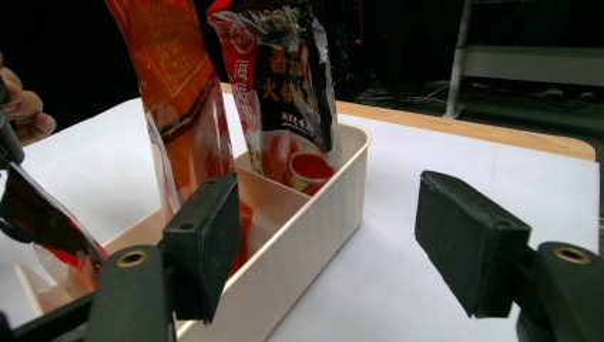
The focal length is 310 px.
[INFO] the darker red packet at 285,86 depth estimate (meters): 0.24
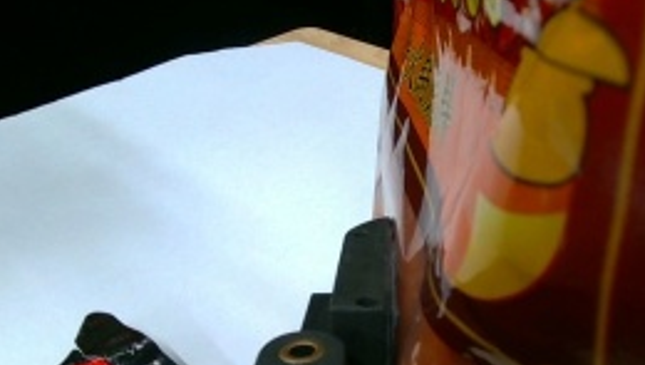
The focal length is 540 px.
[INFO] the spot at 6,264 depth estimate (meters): 0.36
